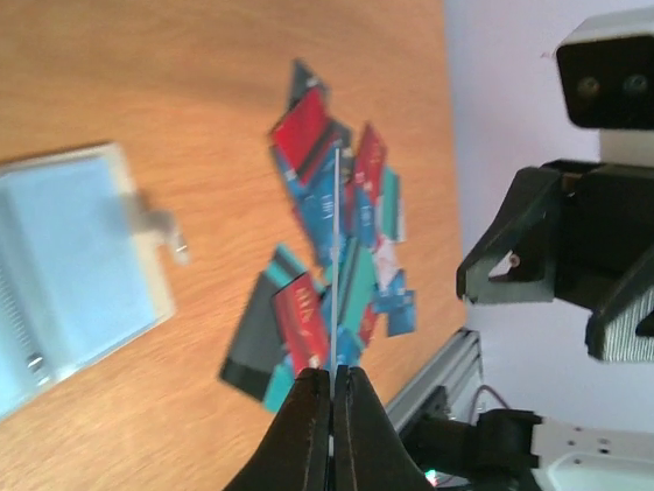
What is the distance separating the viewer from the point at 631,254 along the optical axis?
199 mm

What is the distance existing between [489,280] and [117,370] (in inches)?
7.78

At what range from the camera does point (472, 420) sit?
2.584 feet

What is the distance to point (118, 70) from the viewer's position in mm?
250

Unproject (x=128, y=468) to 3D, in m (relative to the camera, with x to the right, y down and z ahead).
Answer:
(-0.109, 0.122, 0.253)

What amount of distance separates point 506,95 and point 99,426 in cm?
73.7

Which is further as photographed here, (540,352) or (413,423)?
(540,352)

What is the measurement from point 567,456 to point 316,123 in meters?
0.412

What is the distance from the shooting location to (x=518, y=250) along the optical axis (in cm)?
22.2

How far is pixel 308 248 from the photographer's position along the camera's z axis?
40.2cm

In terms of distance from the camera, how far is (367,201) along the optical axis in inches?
19.09

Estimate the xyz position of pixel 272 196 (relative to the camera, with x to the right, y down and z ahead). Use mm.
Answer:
(-43, -39, 361)

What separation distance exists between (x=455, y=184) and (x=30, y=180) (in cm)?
66.6

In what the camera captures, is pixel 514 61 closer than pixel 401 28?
No

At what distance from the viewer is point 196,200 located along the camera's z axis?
11.67 inches

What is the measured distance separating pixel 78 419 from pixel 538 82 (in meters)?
0.755

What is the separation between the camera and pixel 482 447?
51.3cm

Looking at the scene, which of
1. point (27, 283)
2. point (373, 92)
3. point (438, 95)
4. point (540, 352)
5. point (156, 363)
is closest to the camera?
point (27, 283)

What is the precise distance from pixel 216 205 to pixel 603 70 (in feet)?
0.763

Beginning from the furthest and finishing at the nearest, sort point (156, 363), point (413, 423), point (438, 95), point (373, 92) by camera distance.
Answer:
point (438, 95), point (413, 423), point (373, 92), point (156, 363)

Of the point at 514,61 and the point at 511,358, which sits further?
the point at 511,358

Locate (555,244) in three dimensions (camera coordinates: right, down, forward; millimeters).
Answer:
(110, -1, 219)

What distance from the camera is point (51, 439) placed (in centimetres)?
21.9
